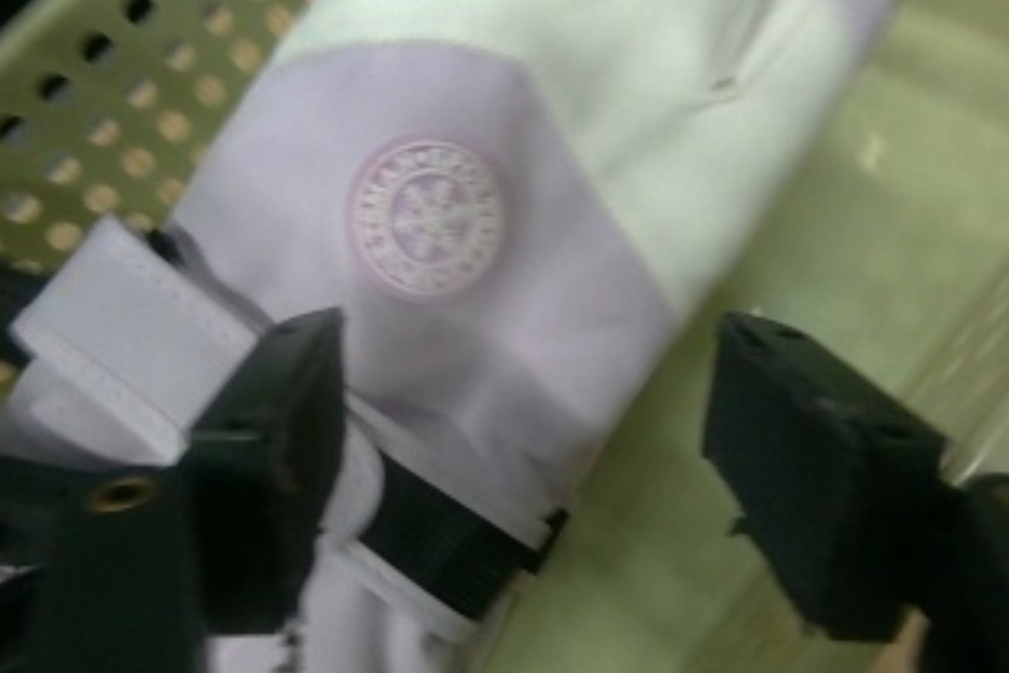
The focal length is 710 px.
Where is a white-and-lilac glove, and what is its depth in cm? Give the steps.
Position in the image: (502, 156)
Endpoints: (231, 123), (640, 384)
Size in the image = sqrt((640 - 231)^2 + (384 - 123)^2) = 485 px
True size ≈ 9.4 cm
Distance from the camera = focal length * true size / size in the image = 710 * 9.4 / 485 = 13.8 cm
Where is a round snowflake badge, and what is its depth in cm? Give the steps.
Position in the image: (428, 195)
Endpoints: (426, 143), (426, 299)
Size in the image = 299 - 143 = 156 px
True size ≈ 2.8 cm
Distance from the camera = focal length * true size / size in the image = 710 * 2.8 / 156 = 12.7 cm
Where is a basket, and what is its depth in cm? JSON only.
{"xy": [945, 253], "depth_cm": 17.2}
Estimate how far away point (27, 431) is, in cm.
13.9
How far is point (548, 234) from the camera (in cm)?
13.1
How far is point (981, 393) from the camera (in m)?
0.16
